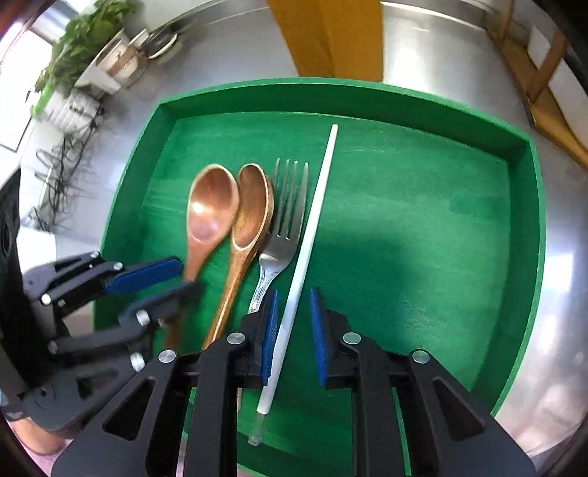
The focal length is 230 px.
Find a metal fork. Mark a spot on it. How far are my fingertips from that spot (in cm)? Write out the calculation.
Where the fingertips would meet: pixel (296, 303), depth ≈ 12.9 cm
Metal fork: pixel (278, 250), depth ≈ 13.6 cm
Ahead = object depth - fingertip depth = 13.6 - 12.9 = 0.7 cm
Right of the fingertips ≈ -1.0 cm
Down from the fingertips ≈ -3.1 cm
Straight-line distance = sqrt(ahead^2 + right^2 + down^2) = sqrt(0.7^2 + (-1.0)^2 + (-3.1)^2) = 3.3 cm
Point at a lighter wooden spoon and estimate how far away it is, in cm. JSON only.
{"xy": [256, 209], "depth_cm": 13.5}
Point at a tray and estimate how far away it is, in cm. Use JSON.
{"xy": [429, 250], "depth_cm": 11.6}
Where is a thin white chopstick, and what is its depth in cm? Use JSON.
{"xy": [284, 332], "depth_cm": 12.7}
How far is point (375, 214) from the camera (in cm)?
12.8
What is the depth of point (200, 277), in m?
0.152
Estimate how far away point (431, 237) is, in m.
0.116
